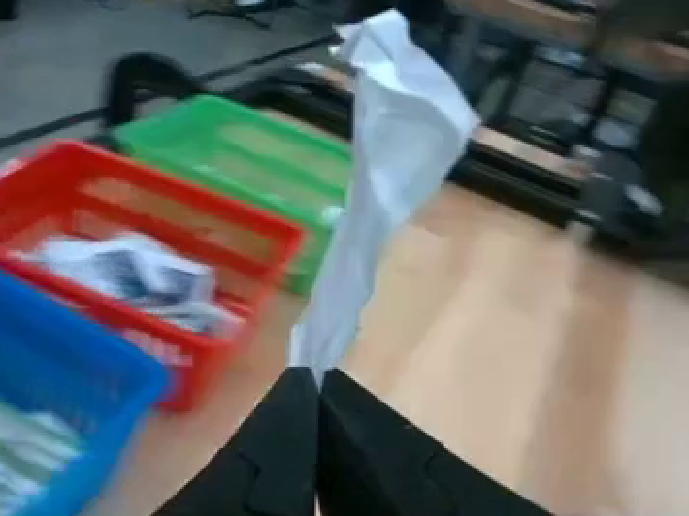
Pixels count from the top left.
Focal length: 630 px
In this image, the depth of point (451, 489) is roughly 6.5 cm.
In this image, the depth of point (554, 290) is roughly 47.0 cm.
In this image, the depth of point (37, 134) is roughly 228.3 cm.
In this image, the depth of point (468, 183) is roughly 58.5 cm.
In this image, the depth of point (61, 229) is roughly 35.0 cm.
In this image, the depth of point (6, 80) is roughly 259.9 cm.
